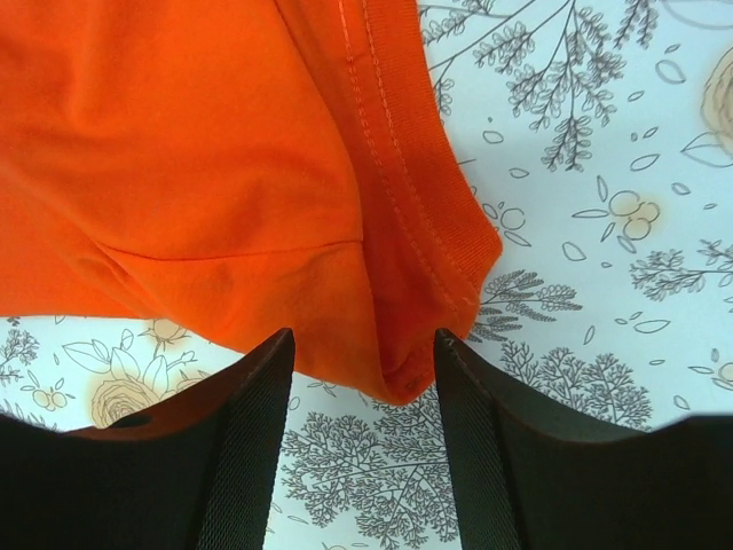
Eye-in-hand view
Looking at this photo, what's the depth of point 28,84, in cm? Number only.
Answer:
17.6
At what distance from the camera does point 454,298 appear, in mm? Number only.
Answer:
156
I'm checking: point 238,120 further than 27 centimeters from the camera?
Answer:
no
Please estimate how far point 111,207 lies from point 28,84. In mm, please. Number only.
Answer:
66
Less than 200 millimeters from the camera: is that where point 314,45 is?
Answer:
yes
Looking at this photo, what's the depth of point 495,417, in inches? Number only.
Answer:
3.1
